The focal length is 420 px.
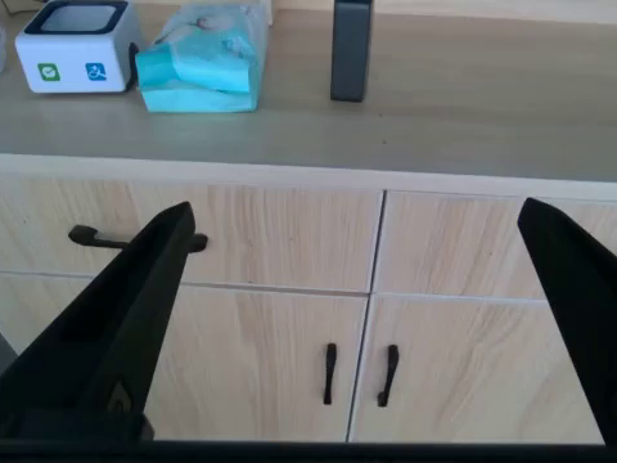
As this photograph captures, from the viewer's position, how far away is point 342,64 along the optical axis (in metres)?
0.412

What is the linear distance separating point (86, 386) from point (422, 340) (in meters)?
0.462

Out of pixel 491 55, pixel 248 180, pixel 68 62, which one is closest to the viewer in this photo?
pixel 248 180

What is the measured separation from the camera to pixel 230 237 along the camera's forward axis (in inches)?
15.59

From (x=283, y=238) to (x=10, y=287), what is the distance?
13.00 inches

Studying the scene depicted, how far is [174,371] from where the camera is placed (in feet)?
1.934

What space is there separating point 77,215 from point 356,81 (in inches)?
11.54

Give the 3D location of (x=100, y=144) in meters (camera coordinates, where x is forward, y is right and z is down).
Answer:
(0.380, -0.182, -0.076)

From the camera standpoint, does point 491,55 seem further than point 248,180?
Yes

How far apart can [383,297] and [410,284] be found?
0.033m

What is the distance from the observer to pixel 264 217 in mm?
375

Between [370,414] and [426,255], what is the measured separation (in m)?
0.347

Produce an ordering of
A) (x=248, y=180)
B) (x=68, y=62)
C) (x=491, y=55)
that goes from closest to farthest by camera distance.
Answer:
1. (x=248, y=180)
2. (x=68, y=62)
3. (x=491, y=55)

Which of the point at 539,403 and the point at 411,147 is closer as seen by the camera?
the point at 411,147

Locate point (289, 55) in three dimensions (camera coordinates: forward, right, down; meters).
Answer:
(0.537, -0.022, -0.222)

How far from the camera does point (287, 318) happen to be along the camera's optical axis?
475 mm

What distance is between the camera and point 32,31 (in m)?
0.433

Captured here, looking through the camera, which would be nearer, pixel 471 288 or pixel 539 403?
pixel 471 288

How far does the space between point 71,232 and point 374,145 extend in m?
0.292

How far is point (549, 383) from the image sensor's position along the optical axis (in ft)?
1.774

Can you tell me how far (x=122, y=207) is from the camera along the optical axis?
1.262 feet

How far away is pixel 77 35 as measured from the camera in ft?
1.398

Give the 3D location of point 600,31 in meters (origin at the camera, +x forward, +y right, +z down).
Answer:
(0.641, 0.462, -0.316)
